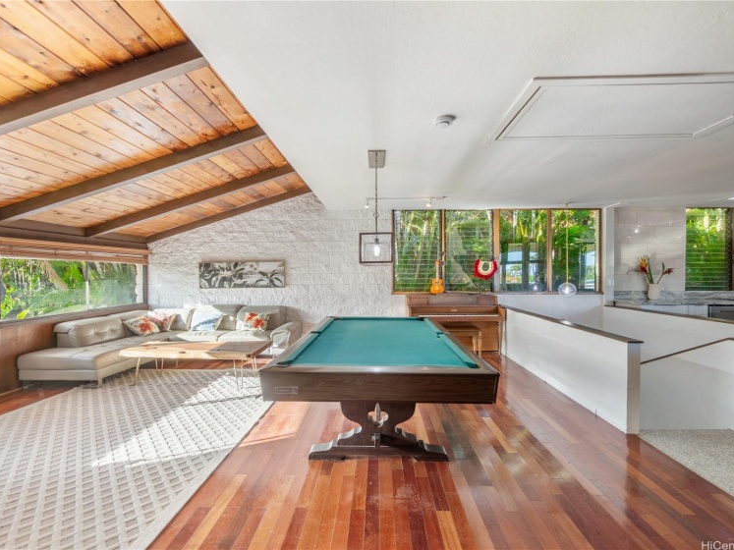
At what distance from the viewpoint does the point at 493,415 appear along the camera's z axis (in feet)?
10.2

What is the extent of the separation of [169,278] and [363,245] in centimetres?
378

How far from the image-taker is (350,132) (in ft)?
8.47

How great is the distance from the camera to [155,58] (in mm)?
2207

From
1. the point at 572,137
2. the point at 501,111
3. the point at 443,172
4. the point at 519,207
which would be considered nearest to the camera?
the point at 501,111

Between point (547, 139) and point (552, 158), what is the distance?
0.58 meters

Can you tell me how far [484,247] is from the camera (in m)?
5.89

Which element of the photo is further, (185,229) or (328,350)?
(185,229)

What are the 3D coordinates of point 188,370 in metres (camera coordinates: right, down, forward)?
(-2.72, 1.46, 4.83)

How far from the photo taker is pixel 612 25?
1466 mm

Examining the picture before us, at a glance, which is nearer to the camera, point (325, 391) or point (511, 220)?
point (325, 391)

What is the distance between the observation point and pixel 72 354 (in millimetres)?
4005

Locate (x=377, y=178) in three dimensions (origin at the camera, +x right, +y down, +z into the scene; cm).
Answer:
(14, -119, 387)

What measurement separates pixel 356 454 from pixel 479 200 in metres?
4.21

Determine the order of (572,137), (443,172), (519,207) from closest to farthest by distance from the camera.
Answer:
(572,137), (443,172), (519,207)

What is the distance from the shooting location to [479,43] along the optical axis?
5.22 feet

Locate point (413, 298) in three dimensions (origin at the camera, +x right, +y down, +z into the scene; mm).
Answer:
(810, 398, 5423)

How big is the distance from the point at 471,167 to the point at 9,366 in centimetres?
599

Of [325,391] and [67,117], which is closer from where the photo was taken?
[325,391]

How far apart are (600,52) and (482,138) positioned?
42.4 inches

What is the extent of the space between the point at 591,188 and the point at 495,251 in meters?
1.85

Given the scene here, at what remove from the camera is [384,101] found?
2110 mm

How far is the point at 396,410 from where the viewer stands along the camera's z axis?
96.7 inches
